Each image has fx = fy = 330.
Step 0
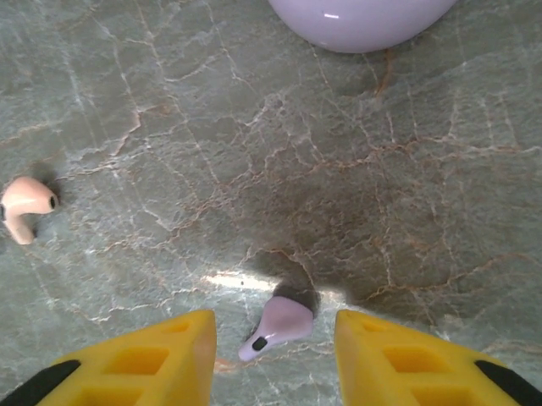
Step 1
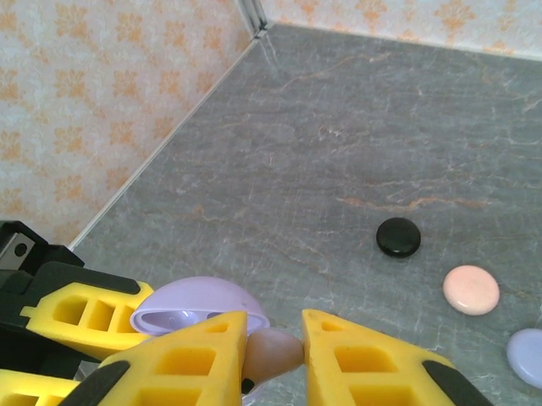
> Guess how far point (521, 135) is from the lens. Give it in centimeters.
41.1 centimeters
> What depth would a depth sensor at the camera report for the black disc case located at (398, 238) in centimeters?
37.8 centimeters
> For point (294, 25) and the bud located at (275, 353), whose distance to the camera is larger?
point (294, 25)
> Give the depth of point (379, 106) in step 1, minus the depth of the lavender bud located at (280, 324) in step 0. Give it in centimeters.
40.8 centimeters
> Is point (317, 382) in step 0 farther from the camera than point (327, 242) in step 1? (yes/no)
no
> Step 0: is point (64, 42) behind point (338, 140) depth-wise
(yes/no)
yes
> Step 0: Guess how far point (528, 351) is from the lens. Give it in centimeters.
9.0 centimeters
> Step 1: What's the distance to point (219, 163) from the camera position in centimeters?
56.2 centimeters
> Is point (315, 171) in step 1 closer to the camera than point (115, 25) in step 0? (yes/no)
no
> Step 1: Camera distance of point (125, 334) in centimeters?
12.2 centimeters
